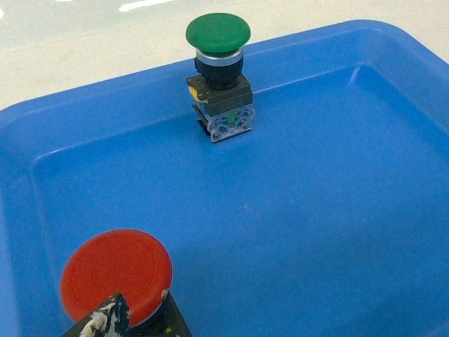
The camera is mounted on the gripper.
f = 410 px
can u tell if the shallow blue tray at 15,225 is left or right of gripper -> left
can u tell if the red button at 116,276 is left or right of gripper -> left
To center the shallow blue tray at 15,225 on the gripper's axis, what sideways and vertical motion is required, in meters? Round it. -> left 0.14 m / down 0.04 m
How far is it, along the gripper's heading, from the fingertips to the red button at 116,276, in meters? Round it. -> ~0.03 m
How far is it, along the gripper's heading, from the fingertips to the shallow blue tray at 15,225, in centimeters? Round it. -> ~10 cm
